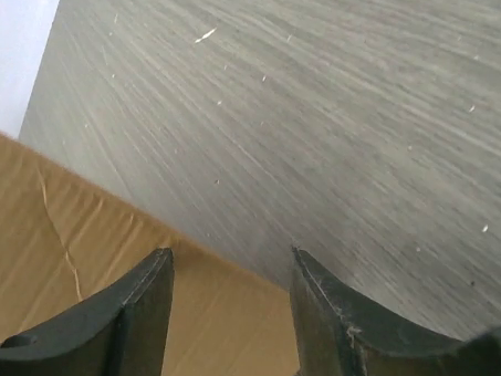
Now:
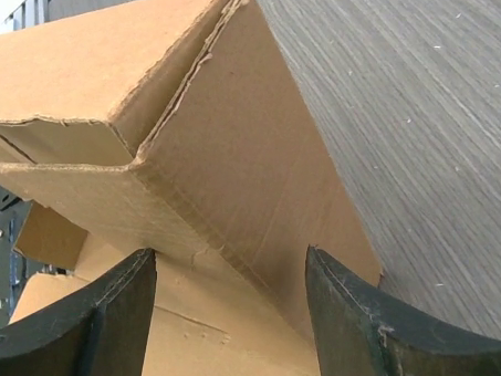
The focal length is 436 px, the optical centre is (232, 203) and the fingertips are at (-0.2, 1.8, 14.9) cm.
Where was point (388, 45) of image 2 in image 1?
[192, 115]
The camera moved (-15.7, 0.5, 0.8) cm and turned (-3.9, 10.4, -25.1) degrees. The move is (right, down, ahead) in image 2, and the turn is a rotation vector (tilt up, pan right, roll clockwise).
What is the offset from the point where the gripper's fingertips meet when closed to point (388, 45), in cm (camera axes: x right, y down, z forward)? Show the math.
Same point in image 1: (192, 115)
Lens distortion: small
Corrected for the turn = (192, 115) rotated by (3.9, -10.4, 25.1) degrees = (161, 55)
Shift in x = 161 - 388 = -227 px
Pixels from centre = 161 - 232 = -71 px
Depth = (focal length * move right - pixels from centre * move ahead) / shift = (436 * (-15.7) - (-71) * 0.8) / (-227) = (-6845.2 - (-56.8)) / (-227) = -6788.4 / (-227) = 29.9 cm
Right of the camera = (x - centre x) * depth / focal length = (388 - 232) * 29.9 / 436 = 10.7 cm
Down from the camera = (y - centre y) * depth / focal length = (45 - 203) * 29.9 / 436 = -10.8 cm
Offset = (right, down, depth) - fingertips = (10.7, -10.8, 29.9) - (-0.2, 1.8, 14.9) = (10.9, -12.6, 15.0) cm
Is that point where the fingertips would close? no
